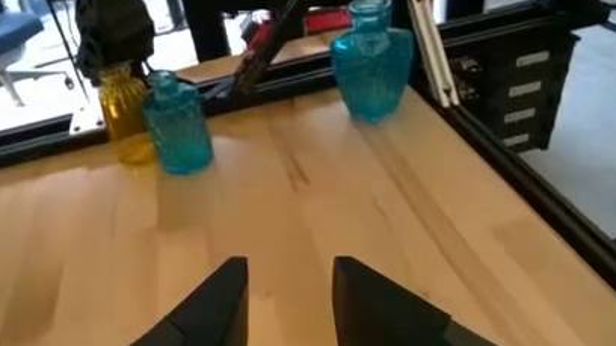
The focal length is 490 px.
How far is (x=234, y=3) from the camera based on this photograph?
0.391 m

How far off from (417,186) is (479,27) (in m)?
0.322

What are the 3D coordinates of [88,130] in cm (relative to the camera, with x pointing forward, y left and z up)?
(58.8, 27.8, 5.4)

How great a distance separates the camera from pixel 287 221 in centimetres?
45.7

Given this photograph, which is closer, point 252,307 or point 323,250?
point 252,307

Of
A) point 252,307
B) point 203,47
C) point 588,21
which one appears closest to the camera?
point 252,307

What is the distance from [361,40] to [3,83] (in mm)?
2300

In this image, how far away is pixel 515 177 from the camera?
476 millimetres

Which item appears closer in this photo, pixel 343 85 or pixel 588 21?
pixel 343 85

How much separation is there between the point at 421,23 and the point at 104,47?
36.5cm

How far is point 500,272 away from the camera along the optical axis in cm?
39.4

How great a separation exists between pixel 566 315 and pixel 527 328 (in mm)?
31

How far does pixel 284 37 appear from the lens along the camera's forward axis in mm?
601

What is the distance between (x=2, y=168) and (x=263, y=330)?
430 millimetres

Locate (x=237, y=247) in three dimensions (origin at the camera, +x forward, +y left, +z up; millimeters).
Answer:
(436, 65, -67)

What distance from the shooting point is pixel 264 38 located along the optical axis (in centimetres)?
60.4

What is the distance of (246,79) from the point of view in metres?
0.613

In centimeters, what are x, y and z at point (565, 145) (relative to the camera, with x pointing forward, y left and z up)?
(180.4, -87.1, 9.1)

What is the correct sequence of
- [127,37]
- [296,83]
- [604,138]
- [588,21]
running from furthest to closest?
[604,138] > [588,21] > [296,83] > [127,37]

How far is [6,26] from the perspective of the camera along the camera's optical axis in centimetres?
234.3

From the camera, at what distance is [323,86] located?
0.650 metres

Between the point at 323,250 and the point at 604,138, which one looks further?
the point at 604,138

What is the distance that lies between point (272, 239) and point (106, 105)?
0.251m
